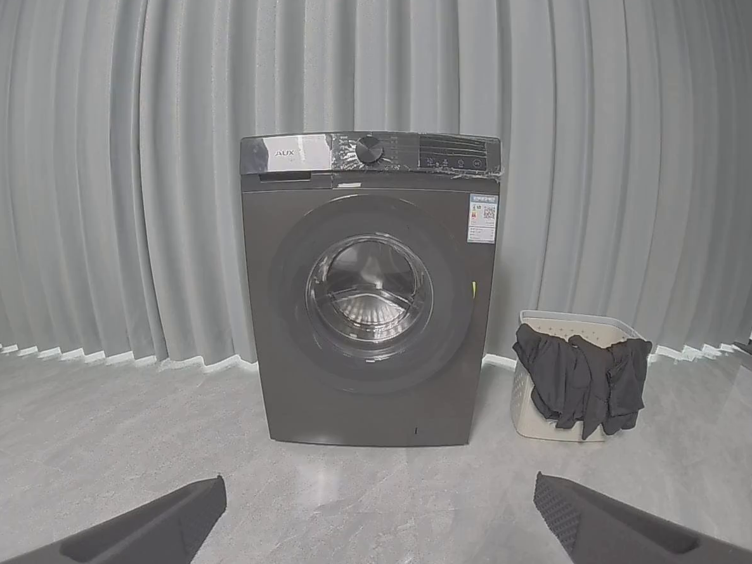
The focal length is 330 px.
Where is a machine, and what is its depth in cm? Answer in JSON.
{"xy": [371, 233], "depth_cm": 71.6}
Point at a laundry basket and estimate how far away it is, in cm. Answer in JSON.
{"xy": [603, 332], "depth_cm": 101.2}
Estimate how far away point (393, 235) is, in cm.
71.2
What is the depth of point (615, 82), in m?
1.03
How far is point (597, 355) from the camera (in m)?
0.80
